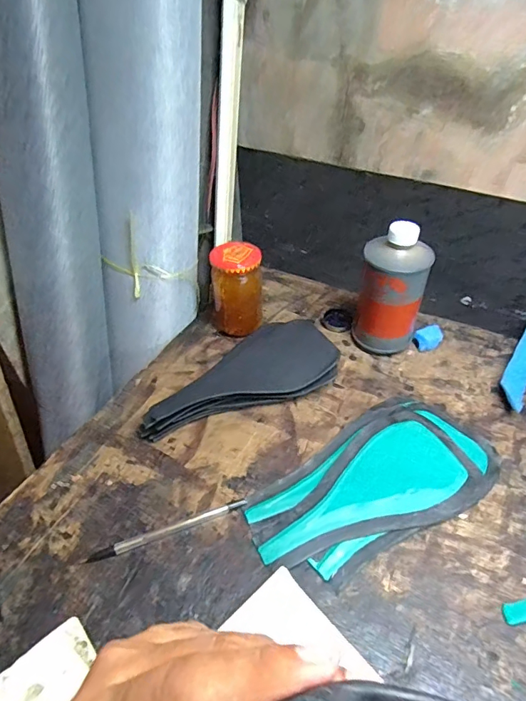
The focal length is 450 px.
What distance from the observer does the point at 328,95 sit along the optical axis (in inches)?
22.23

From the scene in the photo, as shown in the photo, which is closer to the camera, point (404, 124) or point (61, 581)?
point (61, 581)

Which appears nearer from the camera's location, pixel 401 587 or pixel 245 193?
pixel 401 587

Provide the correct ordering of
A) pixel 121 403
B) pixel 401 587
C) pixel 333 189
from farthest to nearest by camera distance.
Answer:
pixel 333 189
pixel 121 403
pixel 401 587

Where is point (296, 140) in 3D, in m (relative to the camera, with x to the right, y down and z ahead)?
(0.047, -0.290, 0.618)

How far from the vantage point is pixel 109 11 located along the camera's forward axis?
0.418 m

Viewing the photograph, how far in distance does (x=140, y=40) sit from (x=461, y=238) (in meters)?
0.426

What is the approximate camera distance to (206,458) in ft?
1.469

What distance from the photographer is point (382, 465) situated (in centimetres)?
42.0

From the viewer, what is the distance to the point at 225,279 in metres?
0.525

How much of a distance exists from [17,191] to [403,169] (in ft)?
1.492

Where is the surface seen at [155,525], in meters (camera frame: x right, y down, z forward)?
(-0.096, 0.155, 0.397)

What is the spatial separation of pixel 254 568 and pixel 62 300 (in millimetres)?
369

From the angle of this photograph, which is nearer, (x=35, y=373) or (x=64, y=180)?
(x=64, y=180)

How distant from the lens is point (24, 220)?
48.3 centimetres

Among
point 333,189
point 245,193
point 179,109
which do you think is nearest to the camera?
point 179,109

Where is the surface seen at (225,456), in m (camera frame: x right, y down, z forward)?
(-0.038, 0.107, 0.450)

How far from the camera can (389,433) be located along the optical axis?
442 millimetres

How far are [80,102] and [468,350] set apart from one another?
1.699 ft

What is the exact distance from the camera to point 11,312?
0.571 metres

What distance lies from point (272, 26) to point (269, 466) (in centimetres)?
52.6

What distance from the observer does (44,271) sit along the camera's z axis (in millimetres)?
506

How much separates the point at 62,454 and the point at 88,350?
162mm
